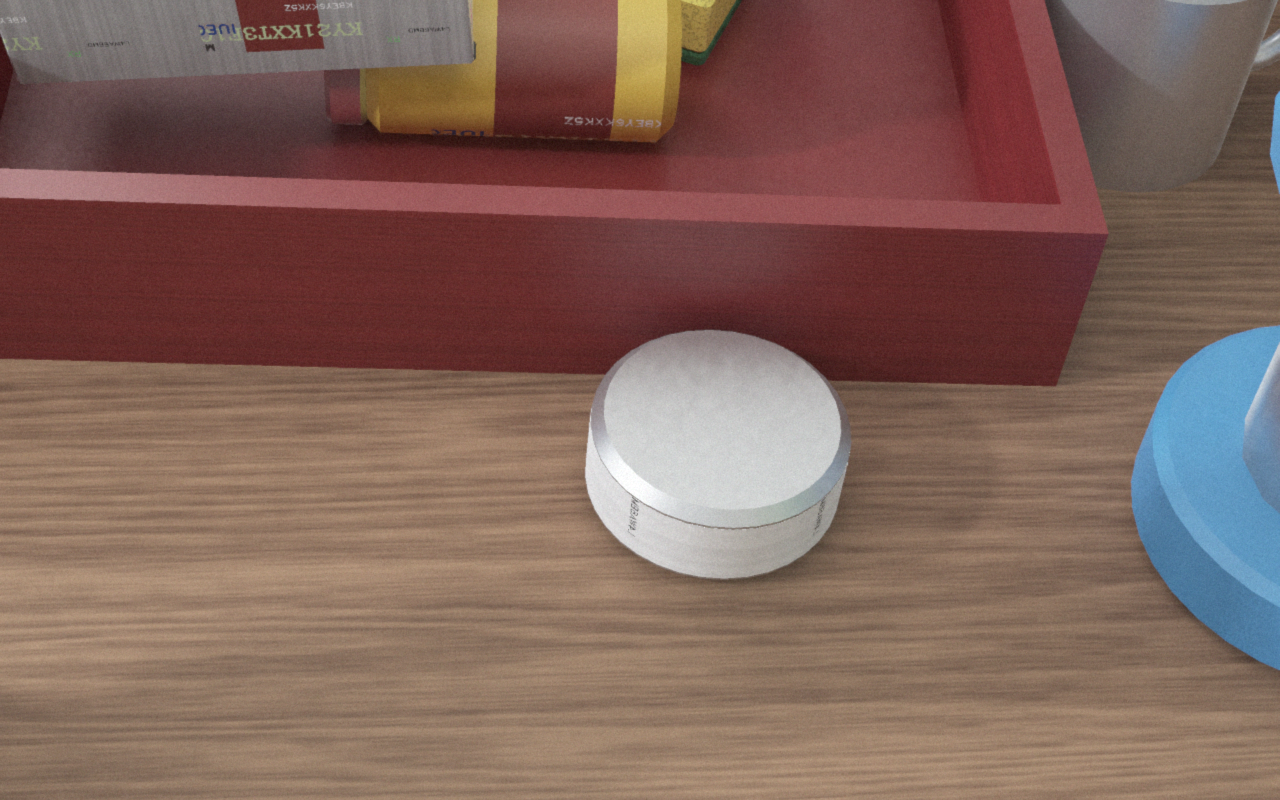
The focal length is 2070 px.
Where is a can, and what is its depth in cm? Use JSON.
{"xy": [716, 454], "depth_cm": 65.9}
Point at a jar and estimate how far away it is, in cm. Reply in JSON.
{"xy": [533, 76], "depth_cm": 75.6}
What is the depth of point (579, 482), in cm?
69.2
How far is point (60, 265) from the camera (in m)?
0.675
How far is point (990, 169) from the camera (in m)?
0.786
